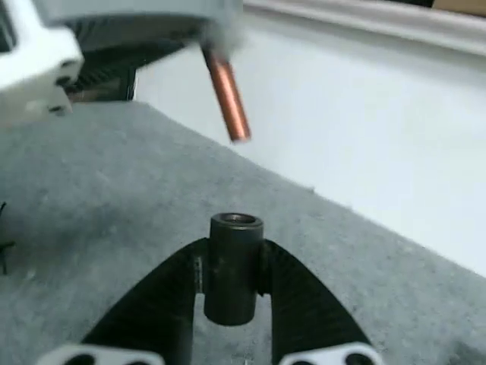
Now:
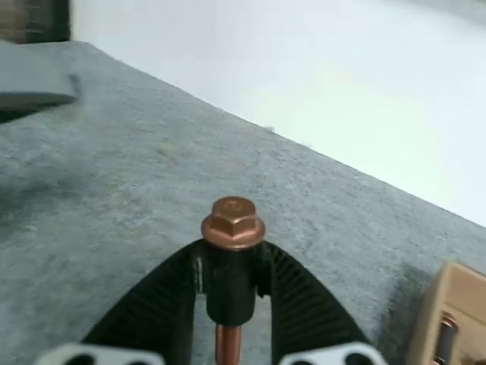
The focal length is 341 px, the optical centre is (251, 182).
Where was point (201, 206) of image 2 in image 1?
hidden
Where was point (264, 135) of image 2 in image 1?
[306, 195]
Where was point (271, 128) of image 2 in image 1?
[313, 188]
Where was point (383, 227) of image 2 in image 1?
[432, 299]
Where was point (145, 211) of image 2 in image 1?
hidden
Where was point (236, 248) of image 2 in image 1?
moved
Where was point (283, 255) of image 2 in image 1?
on the gripper
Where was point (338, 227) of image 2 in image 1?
[382, 294]
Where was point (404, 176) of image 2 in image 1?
[453, 246]
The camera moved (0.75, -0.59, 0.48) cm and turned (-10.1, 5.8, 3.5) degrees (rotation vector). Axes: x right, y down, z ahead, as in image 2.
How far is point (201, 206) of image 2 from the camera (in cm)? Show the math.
Match in image 1: hidden, so can't triangulate
Depth by eye ≈ 33.0 cm
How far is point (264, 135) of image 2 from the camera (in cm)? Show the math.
Match in image 1: (306, 195)
Lens distortion: small
Without the rotation = (306, 195) rotated by (10.1, -5.8, -3.5) degrees = (270, 132)
Parallax in x = 270 − 264 = 6 px, too small to triangulate
Depth by eye ≈ 49.2 cm
